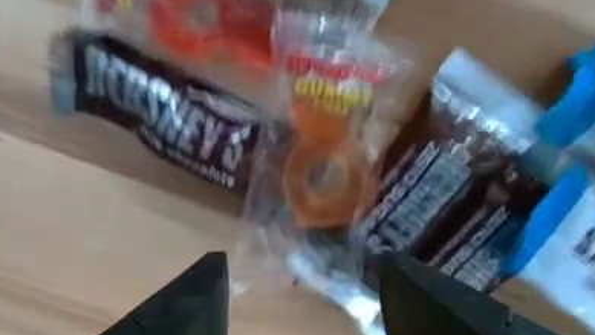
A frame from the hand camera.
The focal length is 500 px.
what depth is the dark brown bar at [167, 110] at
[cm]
14.3 cm, roughly.

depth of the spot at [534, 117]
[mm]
Maybe 140 mm.

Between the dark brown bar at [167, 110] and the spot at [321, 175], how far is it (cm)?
I'd say 4.9 cm.

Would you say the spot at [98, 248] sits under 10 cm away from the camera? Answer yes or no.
No.

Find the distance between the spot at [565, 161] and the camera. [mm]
Roughly 140 mm.

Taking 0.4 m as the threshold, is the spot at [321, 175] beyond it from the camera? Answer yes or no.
No.

